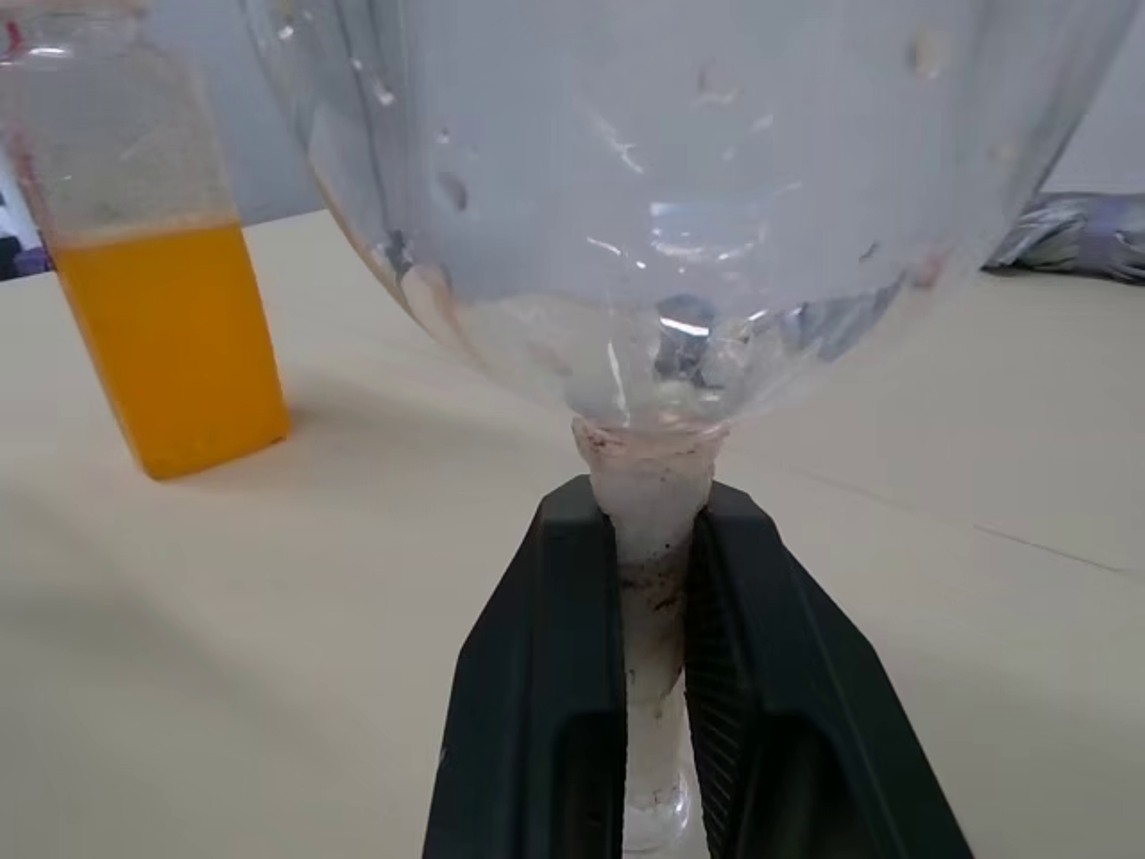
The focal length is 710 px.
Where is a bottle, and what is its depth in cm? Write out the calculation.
Position in the image: (110, 133)
Opposite edges: (54, 255), (227, 186)
Span in the image = sqrt((227 - 54)^2 + (255 - 186)^2) = 186 px
Real span ≈ 5.9 cm
Depth = focal length * real span / span in the image = 710 * 5.9 / 186 = 22.5 cm
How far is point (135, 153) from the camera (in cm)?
21.9
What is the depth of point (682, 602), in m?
0.081
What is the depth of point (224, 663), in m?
0.169
